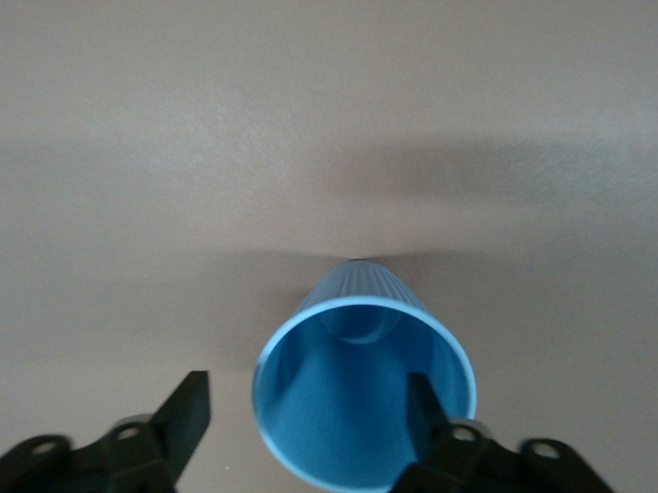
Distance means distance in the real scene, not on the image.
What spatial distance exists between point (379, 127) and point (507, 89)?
2.70 inches

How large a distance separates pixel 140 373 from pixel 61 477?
0.171 m

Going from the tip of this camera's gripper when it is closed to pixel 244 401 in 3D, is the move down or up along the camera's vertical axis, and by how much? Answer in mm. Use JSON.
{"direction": "down", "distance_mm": 36}

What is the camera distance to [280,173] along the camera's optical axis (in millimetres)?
223

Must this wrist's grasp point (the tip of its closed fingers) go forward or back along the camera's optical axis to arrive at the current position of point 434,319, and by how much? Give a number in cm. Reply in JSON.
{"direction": "back", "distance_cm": 3.7}

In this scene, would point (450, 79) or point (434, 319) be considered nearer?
point (434, 319)

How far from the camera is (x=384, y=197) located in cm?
22.3

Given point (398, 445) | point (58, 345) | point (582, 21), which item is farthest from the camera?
point (58, 345)

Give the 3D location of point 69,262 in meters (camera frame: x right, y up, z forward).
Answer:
(-0.161, -0.007, 0.242)

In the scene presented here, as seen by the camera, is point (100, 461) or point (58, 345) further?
point (58, 345)

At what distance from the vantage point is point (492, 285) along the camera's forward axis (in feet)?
0.760

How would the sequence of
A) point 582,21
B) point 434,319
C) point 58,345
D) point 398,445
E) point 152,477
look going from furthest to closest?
point 58,345
point 582,21
point 398,445
point 434,319
point 152,477

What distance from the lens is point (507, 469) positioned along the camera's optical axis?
10.1 cm

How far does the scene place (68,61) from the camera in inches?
8.45

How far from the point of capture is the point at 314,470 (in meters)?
0.146

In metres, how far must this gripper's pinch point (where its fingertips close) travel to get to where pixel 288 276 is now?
0.088

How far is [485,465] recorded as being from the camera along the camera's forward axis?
10.1 cm

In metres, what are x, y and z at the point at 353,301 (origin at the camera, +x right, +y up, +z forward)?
(0.007, -0.016, 0.127)

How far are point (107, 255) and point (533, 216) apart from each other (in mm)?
250

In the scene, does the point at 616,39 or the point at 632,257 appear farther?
the point at 632,257

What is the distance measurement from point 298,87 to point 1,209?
7.56 inches

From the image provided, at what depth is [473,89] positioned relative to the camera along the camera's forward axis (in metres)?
0.207

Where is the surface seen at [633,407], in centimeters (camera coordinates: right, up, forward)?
(18.7, -9.7, 24.5)

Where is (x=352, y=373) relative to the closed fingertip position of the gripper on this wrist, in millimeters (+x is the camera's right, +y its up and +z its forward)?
(21, -4, 51)

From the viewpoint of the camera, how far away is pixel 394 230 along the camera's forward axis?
8.94 inches

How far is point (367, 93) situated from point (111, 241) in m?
0.172

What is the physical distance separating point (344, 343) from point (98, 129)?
18.8 centimetres
